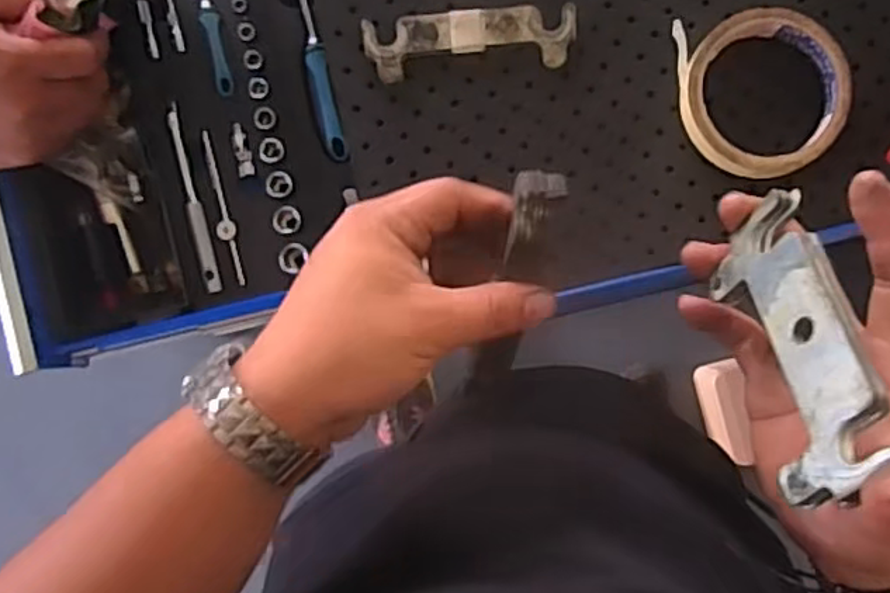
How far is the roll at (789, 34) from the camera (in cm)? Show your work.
Opposite edges: (677, 94), (852, 94)
Actual size ≈ 10.0 cm
Apparent size = 852 − 677 = 175 px
Focal length ≈ 810 px
Depth = focal length × actual size ÷ apparent size = 810 × 10.0 ÷ 175 = 46.3 cm
